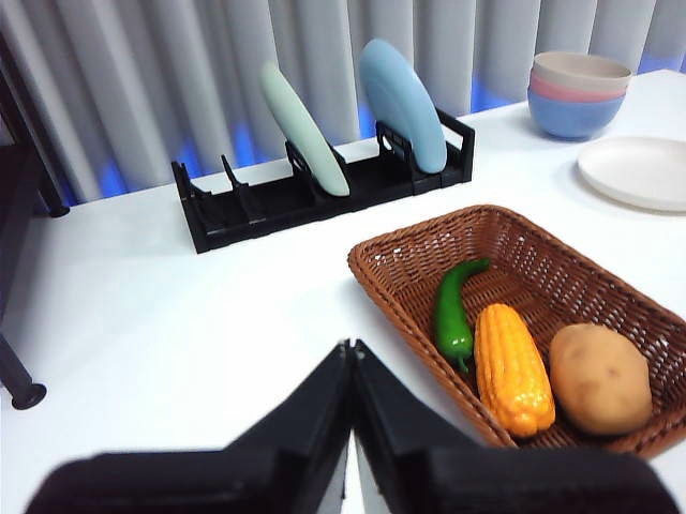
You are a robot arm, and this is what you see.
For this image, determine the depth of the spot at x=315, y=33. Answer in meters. 0.785 meters
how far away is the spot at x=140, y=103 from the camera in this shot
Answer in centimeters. 72.2 centimeters
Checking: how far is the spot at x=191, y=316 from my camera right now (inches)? 20.6 inches
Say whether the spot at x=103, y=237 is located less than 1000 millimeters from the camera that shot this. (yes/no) yes
